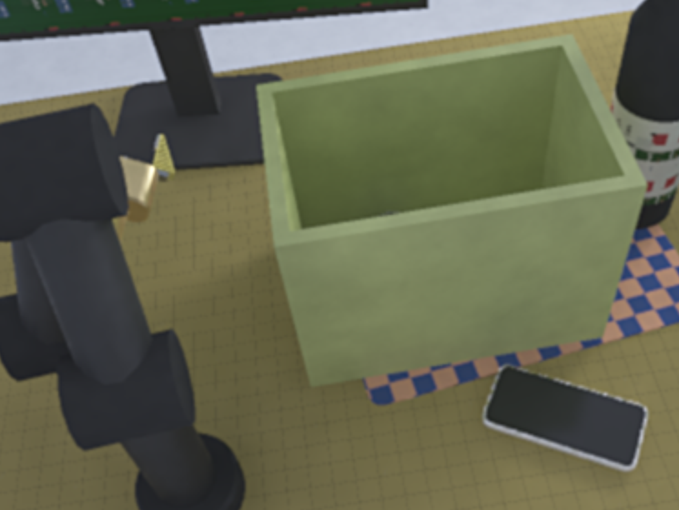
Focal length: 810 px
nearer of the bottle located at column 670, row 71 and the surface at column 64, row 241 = the surface at column 64, row 241
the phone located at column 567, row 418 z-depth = 74.7 cm
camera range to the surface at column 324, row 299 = 69.8 cm
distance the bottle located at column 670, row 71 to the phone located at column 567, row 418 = 32.9 cm
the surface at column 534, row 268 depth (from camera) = 70.4 cm
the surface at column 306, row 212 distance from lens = 88.4 cm
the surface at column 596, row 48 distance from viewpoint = 109.7 cm
